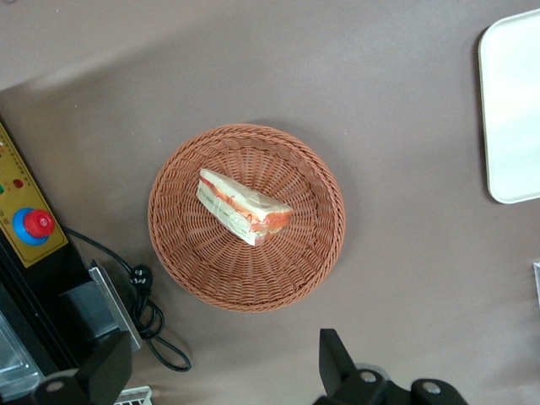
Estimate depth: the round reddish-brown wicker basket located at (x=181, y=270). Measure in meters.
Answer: Estimated at 0.507 m.
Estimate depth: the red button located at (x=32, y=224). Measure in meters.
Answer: Estimated at 0.460 m.
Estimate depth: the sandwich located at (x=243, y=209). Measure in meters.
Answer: Estimated at 0.450 m.
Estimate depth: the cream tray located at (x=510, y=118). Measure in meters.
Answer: Estimated at 0.479 m.
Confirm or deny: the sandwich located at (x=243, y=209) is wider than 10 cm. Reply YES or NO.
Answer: NO
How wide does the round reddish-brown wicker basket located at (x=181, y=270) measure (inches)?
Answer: Somewhere near 11.3 in.
